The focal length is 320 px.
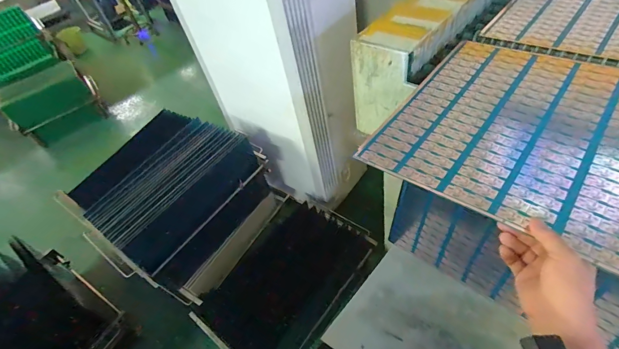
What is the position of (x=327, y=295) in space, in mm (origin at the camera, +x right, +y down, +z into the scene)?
(69, 473, 1256)

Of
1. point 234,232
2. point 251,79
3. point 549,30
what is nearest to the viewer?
point 549,30

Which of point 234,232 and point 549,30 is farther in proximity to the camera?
point 234,232

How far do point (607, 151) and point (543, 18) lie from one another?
1.507 feet

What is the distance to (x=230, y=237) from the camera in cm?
133.4

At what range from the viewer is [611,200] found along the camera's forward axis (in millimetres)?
431

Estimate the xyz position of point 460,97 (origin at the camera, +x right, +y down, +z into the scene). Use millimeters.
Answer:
(293, -149, 625)

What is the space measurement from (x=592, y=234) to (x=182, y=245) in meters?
1.13

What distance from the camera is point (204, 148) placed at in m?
1.27

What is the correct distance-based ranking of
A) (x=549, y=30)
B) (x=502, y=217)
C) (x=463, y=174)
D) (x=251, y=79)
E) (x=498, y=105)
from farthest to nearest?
(x=251, y=79) → (x=549, y=30) → (x=498, y=105) → (x=463, y=174) → (x=502, y=217)

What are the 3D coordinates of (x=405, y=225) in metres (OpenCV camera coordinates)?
(0.279, 0.148, 0.940)

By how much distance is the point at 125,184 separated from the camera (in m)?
1.21

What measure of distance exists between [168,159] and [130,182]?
0.16m

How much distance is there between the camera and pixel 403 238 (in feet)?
3.15

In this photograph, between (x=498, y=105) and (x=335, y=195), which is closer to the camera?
(x=498, y=105)

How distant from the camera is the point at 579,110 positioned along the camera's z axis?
1.817 feet

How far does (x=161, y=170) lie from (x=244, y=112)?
1.644 feet

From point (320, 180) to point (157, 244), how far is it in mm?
702

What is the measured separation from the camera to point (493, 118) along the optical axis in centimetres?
57.3

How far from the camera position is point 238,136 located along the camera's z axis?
1.28 metres

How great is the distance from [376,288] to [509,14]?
791 millimetres

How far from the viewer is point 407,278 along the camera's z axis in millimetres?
891

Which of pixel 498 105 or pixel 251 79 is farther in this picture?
pixel 251 79
